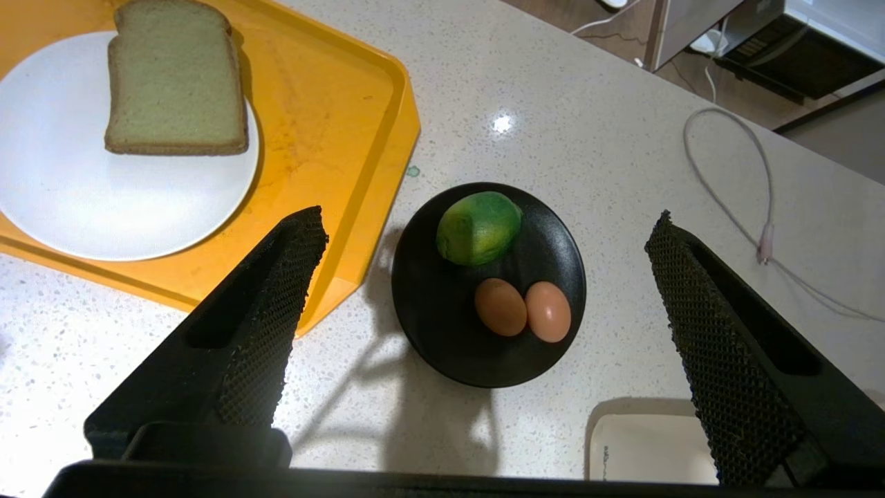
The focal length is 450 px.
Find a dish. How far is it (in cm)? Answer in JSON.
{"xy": [487, 360], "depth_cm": 43.2}
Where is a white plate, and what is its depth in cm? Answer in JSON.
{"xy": [108, 206], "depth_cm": 37.1}
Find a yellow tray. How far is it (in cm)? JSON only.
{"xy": [327, 88], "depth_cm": 44.7}
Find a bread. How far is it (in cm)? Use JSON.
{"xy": [173, 64], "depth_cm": 38.0}
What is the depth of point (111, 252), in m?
0.358
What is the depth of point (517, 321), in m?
0.415
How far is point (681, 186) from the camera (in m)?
0.546
